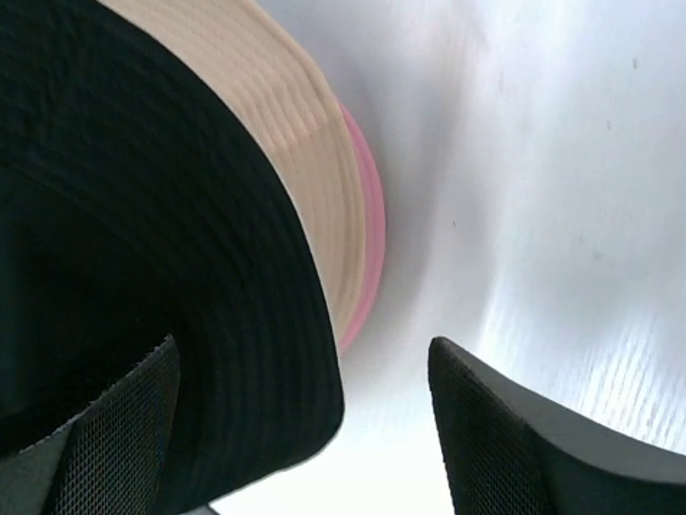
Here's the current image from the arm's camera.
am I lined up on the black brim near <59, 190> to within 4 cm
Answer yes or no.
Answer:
No.
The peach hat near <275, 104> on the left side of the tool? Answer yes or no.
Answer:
Yes.
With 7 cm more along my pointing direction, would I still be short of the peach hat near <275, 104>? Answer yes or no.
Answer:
Yes.
